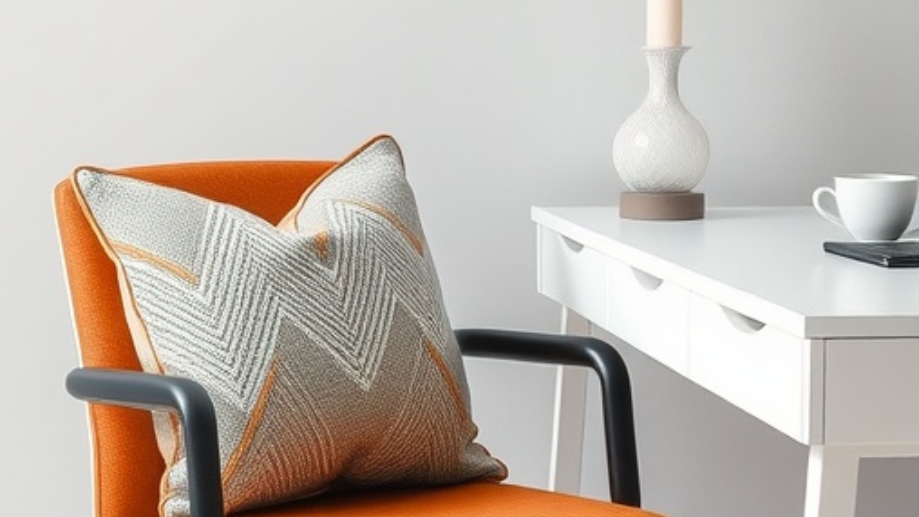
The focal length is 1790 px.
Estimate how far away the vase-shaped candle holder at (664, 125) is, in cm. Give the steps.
Opposite edges: (663, 48), (663, 223)
Physical size ~ 21.6 cm
Size in pixels = 223 - 48 = 175 px
Distance = focal length * physical size / size in pixels = 1790 * 21.6 / 175 = 220.9 cm
